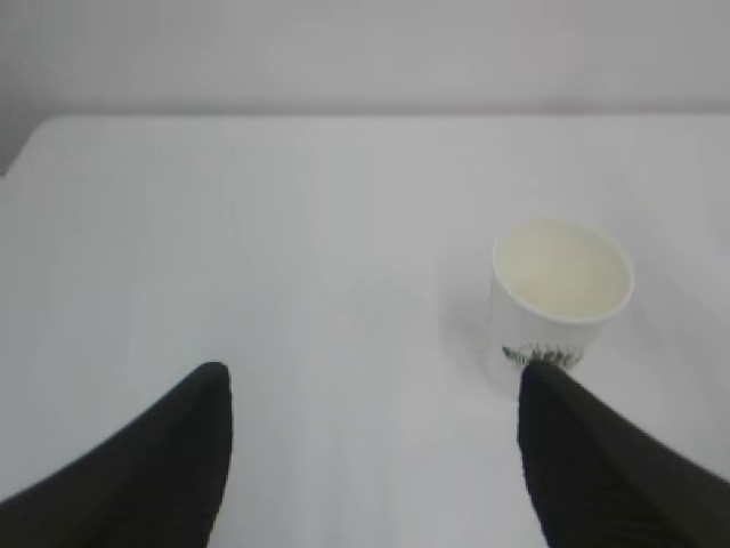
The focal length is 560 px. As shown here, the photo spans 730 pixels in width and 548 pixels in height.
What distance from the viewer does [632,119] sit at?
0.665 m

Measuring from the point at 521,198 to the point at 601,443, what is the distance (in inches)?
20.02

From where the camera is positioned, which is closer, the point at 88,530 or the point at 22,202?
the point at 88,530

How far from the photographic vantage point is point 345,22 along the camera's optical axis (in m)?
0.602

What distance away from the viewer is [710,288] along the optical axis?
48.6 centimetres

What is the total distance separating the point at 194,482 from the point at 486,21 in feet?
1.983

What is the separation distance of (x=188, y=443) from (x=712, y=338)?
472 mm

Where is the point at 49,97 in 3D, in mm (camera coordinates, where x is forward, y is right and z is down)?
(669, -373, -186)

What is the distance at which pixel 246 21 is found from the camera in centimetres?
60.0

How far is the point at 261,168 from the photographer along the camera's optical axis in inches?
23.66

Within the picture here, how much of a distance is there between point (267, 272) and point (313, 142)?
0.655 ft

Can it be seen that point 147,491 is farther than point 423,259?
No

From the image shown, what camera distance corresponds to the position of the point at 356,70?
64.4cm

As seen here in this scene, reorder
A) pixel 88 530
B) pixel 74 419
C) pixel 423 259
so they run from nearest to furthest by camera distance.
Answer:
pixel 88 530 → pixel 74 419 → pixel 423 259

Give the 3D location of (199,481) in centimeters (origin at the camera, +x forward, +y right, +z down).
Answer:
(9.5, -2.8, 3.8)

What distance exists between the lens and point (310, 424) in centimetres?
39.8

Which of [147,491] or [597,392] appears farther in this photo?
[597,392]

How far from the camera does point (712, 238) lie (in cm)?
52.9

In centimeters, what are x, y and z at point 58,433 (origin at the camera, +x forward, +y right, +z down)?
(39.3, -21.3, 12.3)

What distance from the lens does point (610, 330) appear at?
0.456 m

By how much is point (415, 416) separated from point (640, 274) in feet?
0.809

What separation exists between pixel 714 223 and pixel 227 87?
53.6cm

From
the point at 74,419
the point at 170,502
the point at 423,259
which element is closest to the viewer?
the point at 170,502
